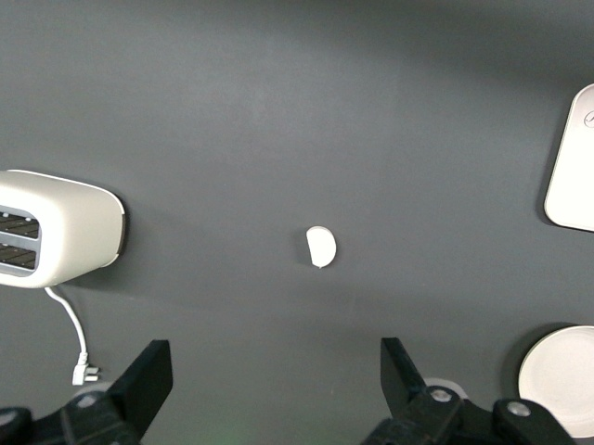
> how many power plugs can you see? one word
one
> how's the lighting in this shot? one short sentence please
the lighting is soft and a bit dim, with gentle shadows around the objects.
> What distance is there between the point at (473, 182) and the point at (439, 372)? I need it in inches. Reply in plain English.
distance from the point at (473, 182) to the point at (439, 372) is roughly 13.0 inches
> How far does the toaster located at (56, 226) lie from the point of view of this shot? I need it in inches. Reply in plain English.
The z-distance from the camera to the toaster located at (56, 226) is 17.7 inches.
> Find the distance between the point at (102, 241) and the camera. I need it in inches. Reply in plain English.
The z-distance from the camera to the point at (102, 241) is 21.3 inches.
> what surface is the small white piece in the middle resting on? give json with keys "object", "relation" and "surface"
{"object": "small white piece", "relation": "on", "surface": "plain grey surface"}
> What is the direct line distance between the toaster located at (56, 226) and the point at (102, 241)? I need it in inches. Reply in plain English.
From the toaster located at (56, 226) to the point at (102, 241) it is 3.7 inches.
